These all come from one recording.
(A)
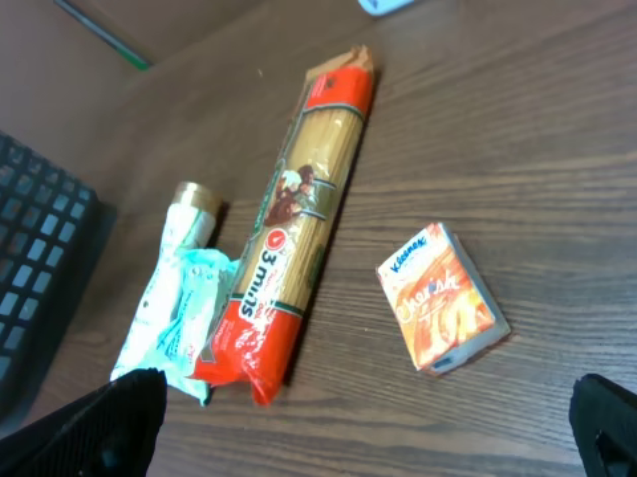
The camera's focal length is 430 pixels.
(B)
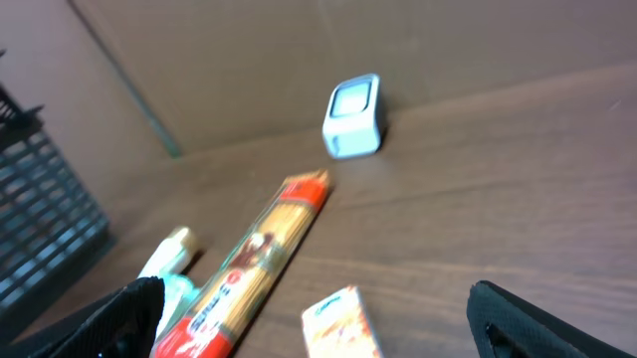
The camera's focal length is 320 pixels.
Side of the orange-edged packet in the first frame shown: right.
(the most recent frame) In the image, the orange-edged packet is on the left.
